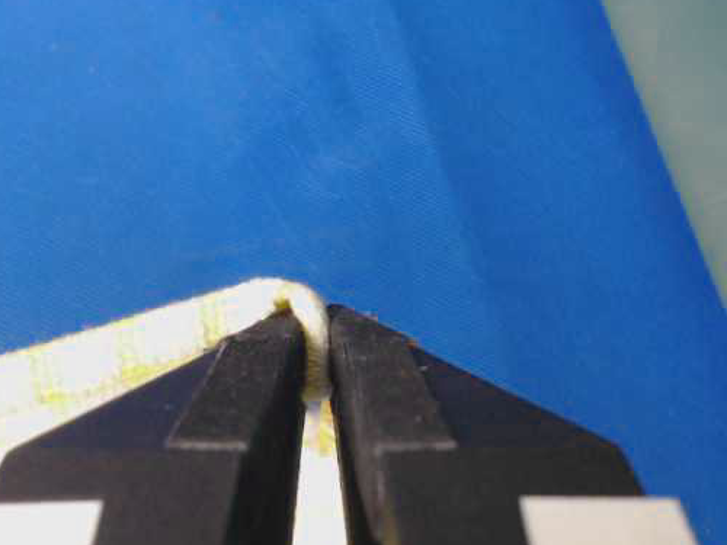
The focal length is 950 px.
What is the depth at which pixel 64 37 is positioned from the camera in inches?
11.45

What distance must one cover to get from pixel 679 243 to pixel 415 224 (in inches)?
3.45

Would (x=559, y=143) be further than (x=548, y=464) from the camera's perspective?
Yes

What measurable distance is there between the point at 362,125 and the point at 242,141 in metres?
0.039

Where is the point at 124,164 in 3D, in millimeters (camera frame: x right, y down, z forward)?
(-71, -32, 280)

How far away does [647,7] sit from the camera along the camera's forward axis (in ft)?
1.064

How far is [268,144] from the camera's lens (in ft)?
0.955

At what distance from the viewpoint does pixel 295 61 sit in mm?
303

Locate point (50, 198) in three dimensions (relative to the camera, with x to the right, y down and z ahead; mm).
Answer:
(-91, -22, 272)

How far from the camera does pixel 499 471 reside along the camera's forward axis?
0.265 feet

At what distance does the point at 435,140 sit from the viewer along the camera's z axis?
0.303m

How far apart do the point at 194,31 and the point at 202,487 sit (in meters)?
0.246

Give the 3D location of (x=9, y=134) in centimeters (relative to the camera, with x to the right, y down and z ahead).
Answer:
(-10.5, -4.1, 27.6)

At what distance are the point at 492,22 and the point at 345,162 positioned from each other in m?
0.076

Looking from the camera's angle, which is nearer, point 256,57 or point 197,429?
point 197,429

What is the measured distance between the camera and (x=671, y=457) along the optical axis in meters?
0.282

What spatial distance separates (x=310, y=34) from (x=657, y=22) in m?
0.117

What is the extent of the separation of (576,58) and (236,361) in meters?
0.241

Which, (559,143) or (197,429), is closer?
(197,429)

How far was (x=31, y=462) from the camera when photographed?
79mm

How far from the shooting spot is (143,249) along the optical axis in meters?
0.272
